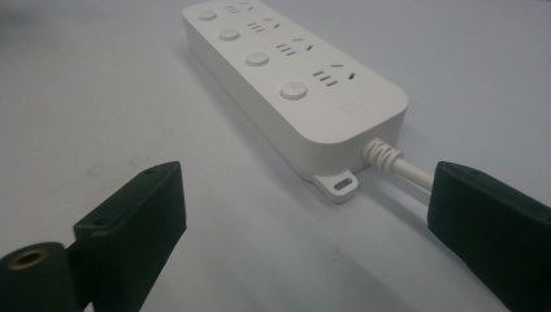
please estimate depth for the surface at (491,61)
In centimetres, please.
~22.4cm
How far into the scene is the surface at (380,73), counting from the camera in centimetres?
~22.0cm
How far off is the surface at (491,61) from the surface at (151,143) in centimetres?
~26.5cm
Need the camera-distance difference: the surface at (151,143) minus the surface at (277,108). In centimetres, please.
~3.3cm
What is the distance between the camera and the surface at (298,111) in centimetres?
~14.1cm
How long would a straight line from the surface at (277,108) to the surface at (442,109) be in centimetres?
~12.0cm
